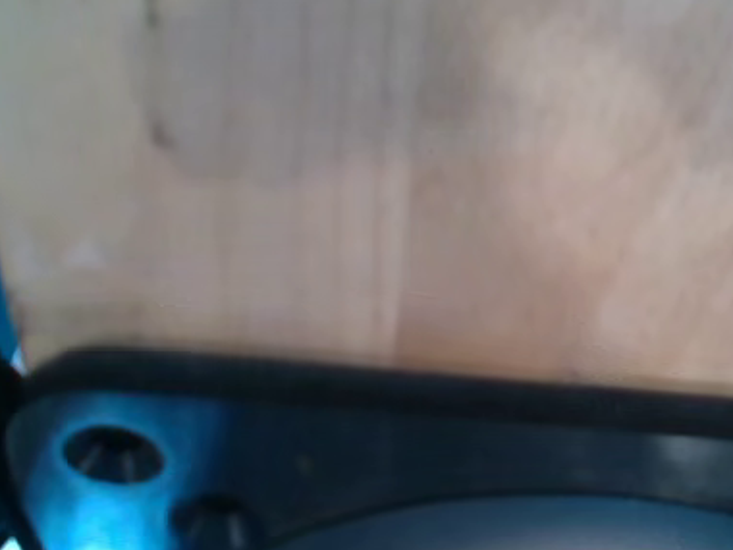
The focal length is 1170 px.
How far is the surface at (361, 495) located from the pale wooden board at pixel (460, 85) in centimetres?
5.9 centimetres
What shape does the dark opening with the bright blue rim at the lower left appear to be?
Oval
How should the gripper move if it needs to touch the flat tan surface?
Approach slowly and gently, because the view is blurry and the surface's edges are hard to make out.
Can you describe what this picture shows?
A blurry close view of a streaky tan, wood-like surface, with a dark-edged object lit blue on one side across the bottom.
